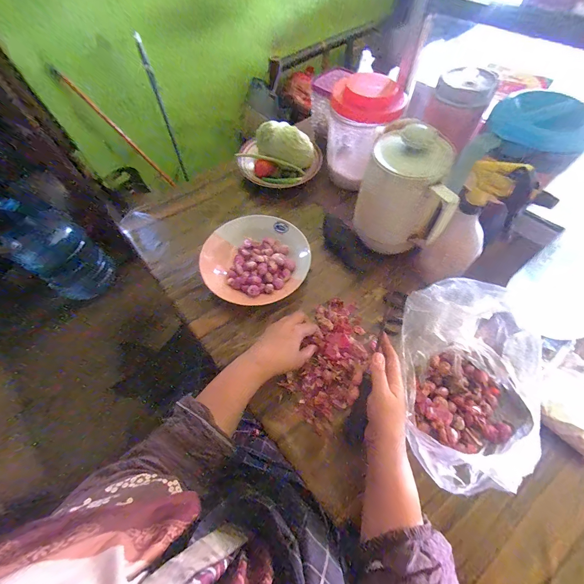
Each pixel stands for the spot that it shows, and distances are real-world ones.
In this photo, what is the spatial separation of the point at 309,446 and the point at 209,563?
0.203 metres

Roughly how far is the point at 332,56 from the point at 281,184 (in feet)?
5.293

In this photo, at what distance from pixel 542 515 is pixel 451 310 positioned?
28.4 cm

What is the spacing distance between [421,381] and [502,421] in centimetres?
12.2

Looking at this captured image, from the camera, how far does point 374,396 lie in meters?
0.349

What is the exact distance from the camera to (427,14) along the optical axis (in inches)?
17.92

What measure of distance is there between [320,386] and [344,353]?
2.54 inches

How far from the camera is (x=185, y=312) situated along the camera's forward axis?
48.5 cm

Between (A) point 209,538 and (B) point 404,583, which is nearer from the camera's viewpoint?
(A) point 209,538

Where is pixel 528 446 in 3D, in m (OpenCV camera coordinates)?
(0.245, 0.160, 0.284)

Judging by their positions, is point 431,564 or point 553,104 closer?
point 431,564

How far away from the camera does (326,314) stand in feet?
1.585

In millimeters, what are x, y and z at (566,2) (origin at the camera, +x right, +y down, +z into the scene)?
(374, -395, 373)

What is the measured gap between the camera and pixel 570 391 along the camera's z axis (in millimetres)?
394

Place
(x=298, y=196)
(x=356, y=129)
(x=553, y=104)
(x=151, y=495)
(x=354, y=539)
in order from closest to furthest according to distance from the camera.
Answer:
(x=151, y=495), (x=354, y=539), (x=553, y=104), (x=356, y=129), (x=298, y=196)

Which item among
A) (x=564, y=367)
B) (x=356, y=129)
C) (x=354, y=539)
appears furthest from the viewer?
(x=356, y=129)

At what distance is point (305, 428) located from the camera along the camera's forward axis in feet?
1.335

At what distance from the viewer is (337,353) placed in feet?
1.444

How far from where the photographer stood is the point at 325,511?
1.136 ft

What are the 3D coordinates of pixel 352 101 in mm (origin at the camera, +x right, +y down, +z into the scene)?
(115, -364, 523)

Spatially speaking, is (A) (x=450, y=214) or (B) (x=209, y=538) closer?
(B) (x=209, y=538)

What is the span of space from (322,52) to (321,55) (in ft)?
0.064

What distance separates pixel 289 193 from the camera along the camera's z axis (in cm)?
66.5
